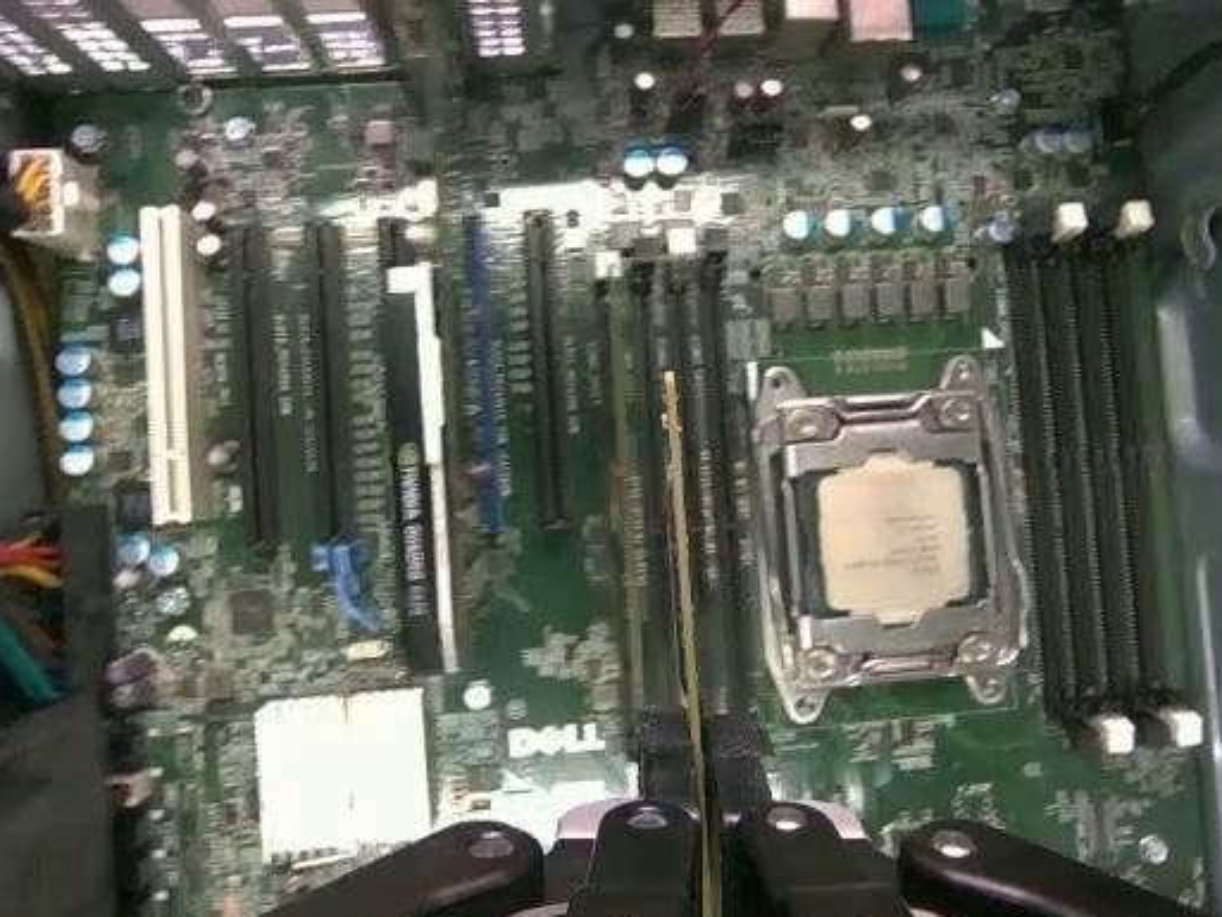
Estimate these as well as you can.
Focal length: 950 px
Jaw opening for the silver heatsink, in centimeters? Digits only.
4.5
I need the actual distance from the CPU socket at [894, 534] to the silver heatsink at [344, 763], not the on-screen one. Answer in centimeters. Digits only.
16.5
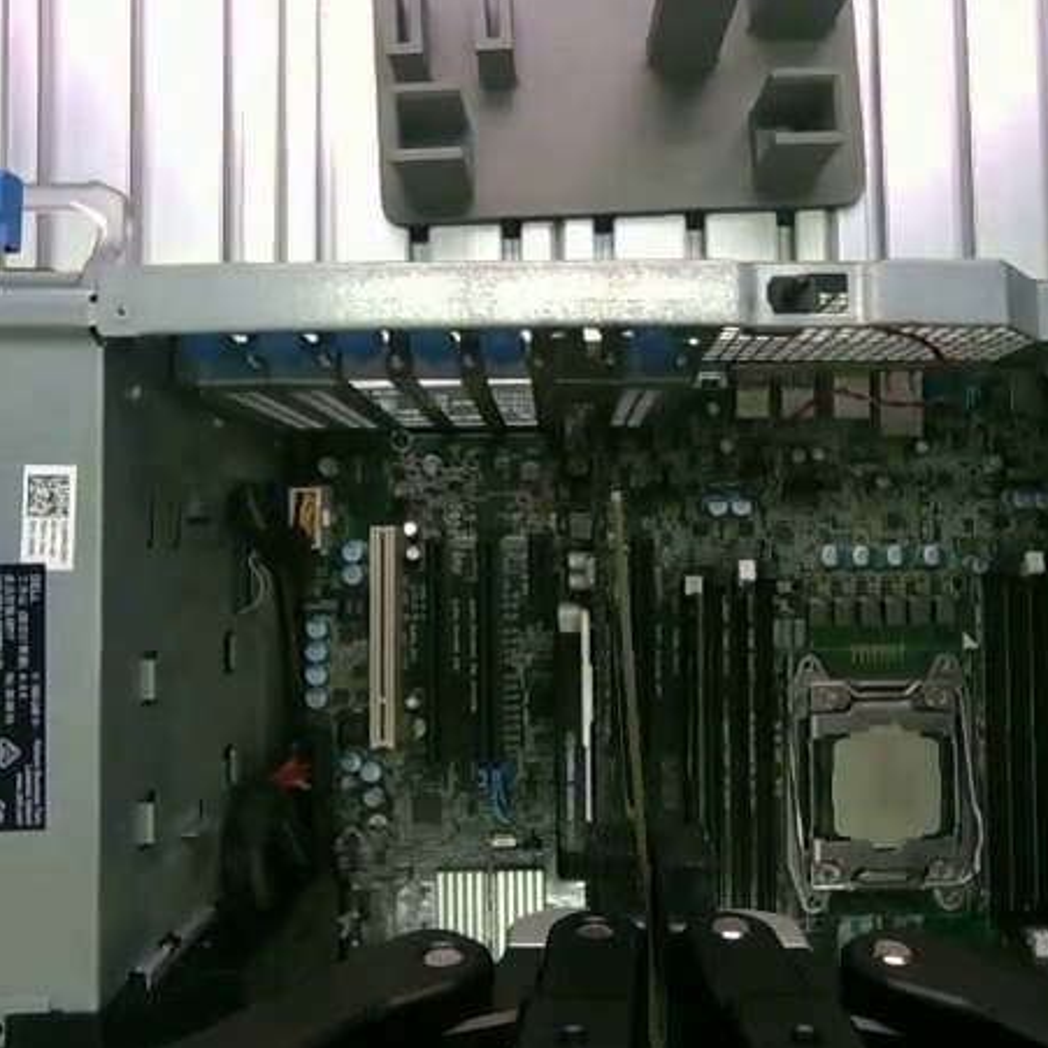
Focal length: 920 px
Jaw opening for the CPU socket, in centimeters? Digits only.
7.2
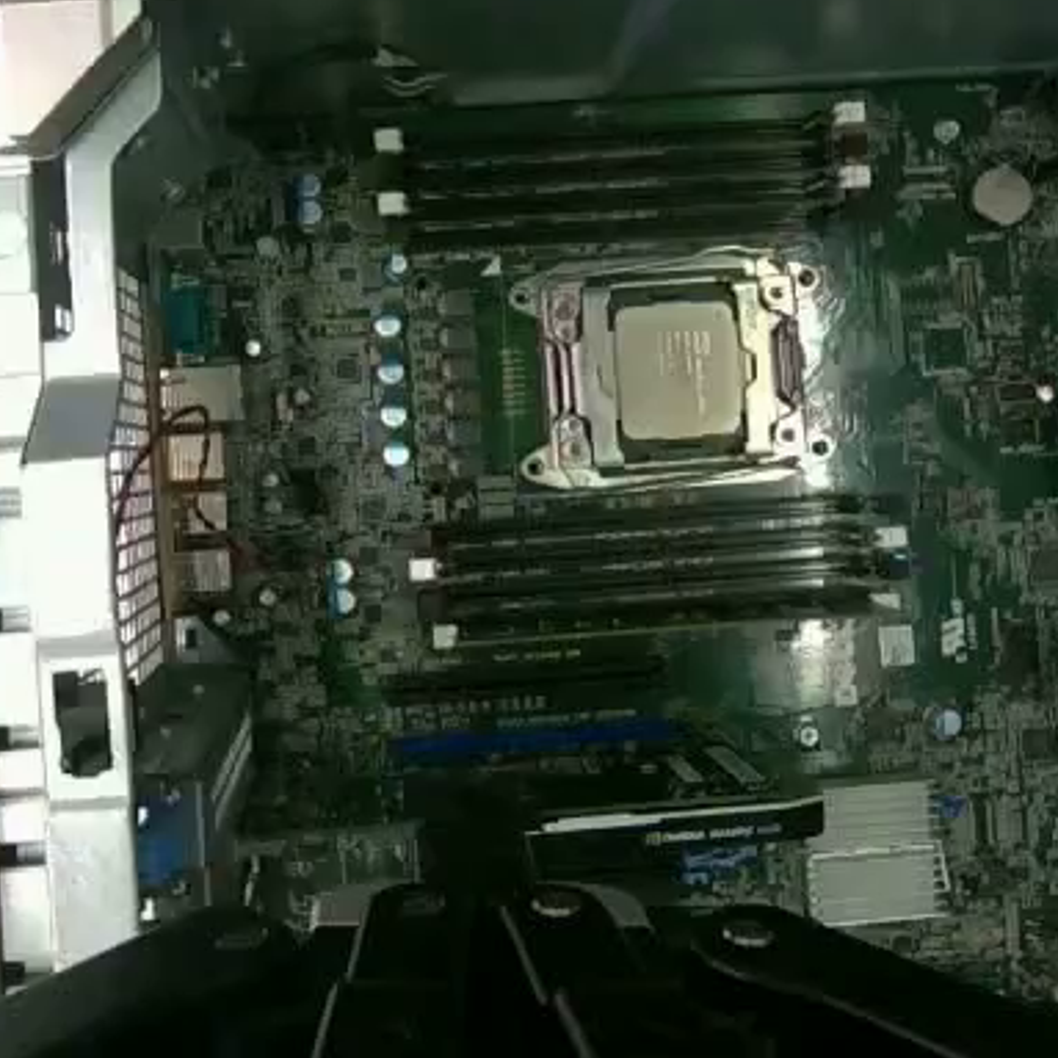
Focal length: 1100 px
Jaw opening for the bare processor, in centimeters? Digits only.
4.2
